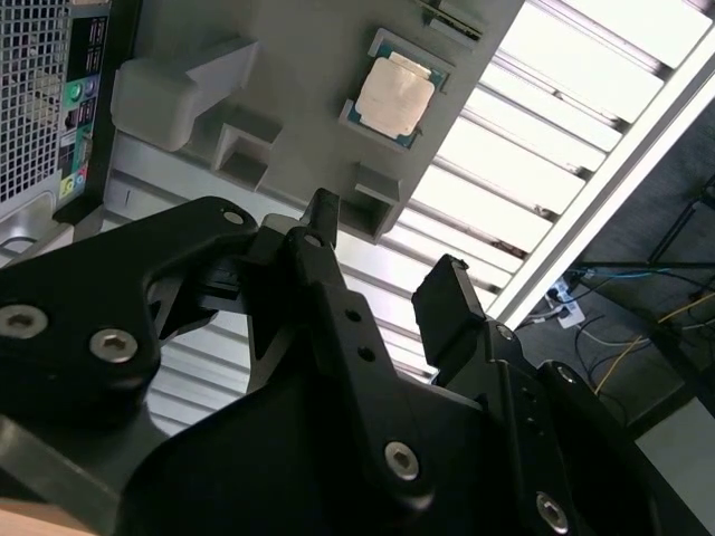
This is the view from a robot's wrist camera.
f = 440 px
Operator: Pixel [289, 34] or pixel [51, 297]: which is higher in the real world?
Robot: pixel [51, 297]
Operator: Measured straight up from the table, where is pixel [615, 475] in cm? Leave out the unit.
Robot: 26.8
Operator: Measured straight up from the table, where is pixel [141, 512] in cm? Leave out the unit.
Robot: 29.3
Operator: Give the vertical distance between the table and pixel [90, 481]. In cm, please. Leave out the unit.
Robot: 28.9
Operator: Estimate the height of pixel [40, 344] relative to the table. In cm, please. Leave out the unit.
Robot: 27.7
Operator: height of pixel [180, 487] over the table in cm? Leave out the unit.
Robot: 29.0
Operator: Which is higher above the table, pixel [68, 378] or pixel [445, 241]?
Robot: pixel [68, 378]
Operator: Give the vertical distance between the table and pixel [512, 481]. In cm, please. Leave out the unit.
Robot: 28.0
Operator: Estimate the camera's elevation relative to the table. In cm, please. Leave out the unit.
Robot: 31.9
